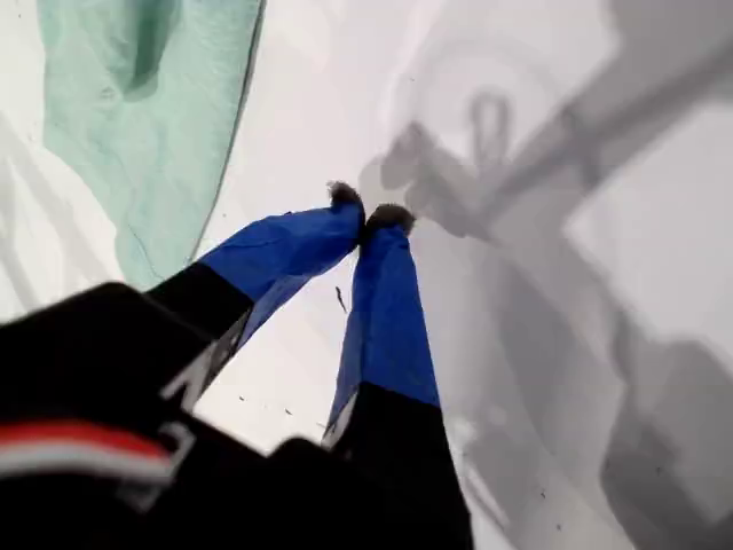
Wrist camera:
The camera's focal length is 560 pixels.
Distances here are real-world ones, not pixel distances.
Query: What distance is there between the point at (x=730, y=24) and the point at (x=731, y=481)?
Result: 10.7cm
Query: Out of the point at (x=730, y=24) and the point at (x=731, y=481), which is closer in?
Result: the point at (x=730, y=24)
Query: What depth does the camera see the point at (x=728, y=26) at?
Result: 11.5cm
